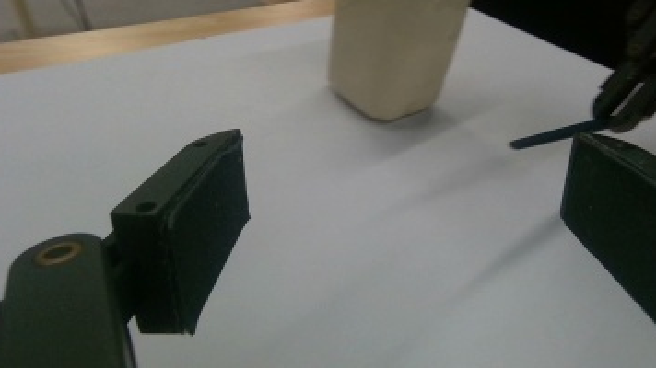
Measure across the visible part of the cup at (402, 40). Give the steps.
Physical size ≈ 9.7 cm
Endpoints: (334, 19), (452, 56)
Apparent size = √((452 − 334)² + (56 − 19)²) = 124 px
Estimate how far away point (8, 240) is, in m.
0.197
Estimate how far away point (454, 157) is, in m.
0.310
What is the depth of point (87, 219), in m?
0.213
